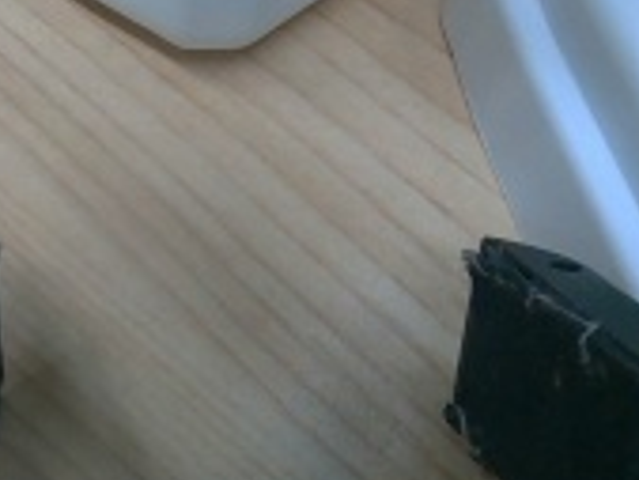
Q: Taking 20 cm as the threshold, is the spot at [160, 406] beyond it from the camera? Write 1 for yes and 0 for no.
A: 0
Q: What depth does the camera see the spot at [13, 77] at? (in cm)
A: 12.8
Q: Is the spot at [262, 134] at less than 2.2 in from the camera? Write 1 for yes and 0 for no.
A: 0
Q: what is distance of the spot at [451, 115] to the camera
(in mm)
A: 139
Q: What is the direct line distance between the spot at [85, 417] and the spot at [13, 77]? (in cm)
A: 6.0
